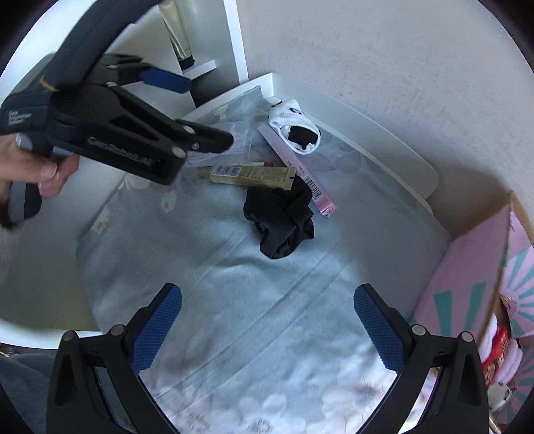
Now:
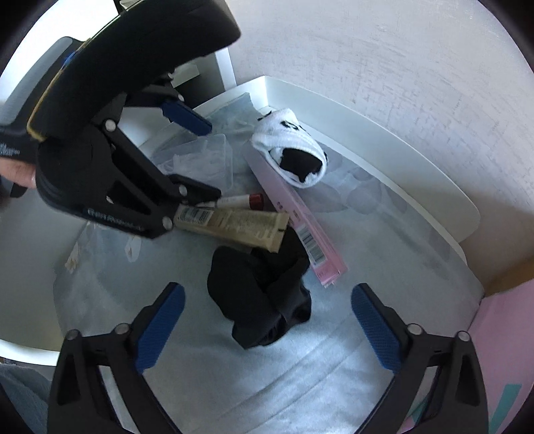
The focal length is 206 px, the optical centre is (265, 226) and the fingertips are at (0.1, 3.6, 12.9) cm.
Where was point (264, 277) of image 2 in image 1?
[283, 204]
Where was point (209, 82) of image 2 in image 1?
[228, 76]
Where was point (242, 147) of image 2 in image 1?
[260, 126]
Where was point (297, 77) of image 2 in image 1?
[298, 76]
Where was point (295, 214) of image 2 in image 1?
[300, 168]
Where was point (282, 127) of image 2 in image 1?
[290, 111]
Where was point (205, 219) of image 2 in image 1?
[236, 172]
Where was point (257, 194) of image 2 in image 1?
[269, 162]
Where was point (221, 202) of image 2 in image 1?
[243, 164]
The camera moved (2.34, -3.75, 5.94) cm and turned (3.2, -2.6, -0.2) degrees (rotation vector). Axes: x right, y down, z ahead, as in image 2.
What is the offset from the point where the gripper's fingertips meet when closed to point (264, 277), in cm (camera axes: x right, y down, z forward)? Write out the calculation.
Match in image 1: (283, 204)
Lens distortion: small
With the camera's turn undone = (283, 204) rotated by (-3.2, 2.6, 0.2) degrees = (292, 216)
Parallax in y = 216 - 277 = -61 px
Pixels from centre = 216 - 226 = -10 px
Depth = (focal length * move down - pixels from centre * move ahead) / parallax = (206 * (-3.75) - (-10) * 5.94) / (-61) = (-772.5 - (-59.4)) / (-61) = -713.1 / (-61) = 11.7 cm
Right of the camera = (x - centre x) * depth / focal length = (264 - 265) * 11.7 / 206 = -0.1 cm
Down from the camera = (y - centre y) * depth / focal length = (277 - 226) * 11.7 / 206 = 2.9 cm
Offset = (right, down, depth) - fingertips = (-0.1, 2.9, 11.7) - (0.1, 3.6, 12.9) = (-0.2, -0.7, -1.2) cm
Would the fingertips close on that exact spot? yes
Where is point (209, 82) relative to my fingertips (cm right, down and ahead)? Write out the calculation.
Match in image 1: (228, 76)
Lens distortion: too large to triangulate
Estimated depth ≈ 21.0 cm
Right of the camera ≈ -7.2 cm
Down from the camera ≈ -18.6 cm
Offset = (right, down, depth) - fingertips = (-7.2, -18.6, 21.0) - (0.1, 3.6, 12.9) = (-7.3, -22.2, 8.1) cm
Would the fingertips close on that exact spot? no
